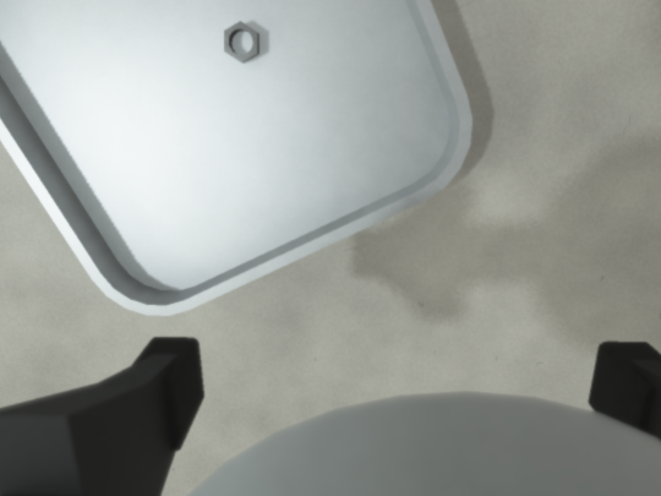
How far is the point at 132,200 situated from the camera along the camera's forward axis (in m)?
0.162

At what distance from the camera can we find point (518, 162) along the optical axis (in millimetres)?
160

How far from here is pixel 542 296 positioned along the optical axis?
17.3 centimetres

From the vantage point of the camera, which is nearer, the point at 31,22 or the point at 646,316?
the point at 31,22

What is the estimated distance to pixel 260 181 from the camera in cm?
16.0

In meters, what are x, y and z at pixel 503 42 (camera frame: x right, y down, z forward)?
(0.052, -0.062, 0.150)

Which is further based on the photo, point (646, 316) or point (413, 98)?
point (646, 316)

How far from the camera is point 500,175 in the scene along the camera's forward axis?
162 mm

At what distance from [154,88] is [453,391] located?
5.73 inches

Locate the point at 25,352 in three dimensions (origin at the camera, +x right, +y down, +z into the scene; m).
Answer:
(-0.112, 0.038, 0.182)

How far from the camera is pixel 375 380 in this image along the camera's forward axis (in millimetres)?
183

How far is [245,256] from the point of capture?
0.167 metres

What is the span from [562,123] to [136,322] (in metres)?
0.158

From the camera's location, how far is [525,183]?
16.2cm

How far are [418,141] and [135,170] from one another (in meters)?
0.090

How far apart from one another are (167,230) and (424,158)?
87 mm

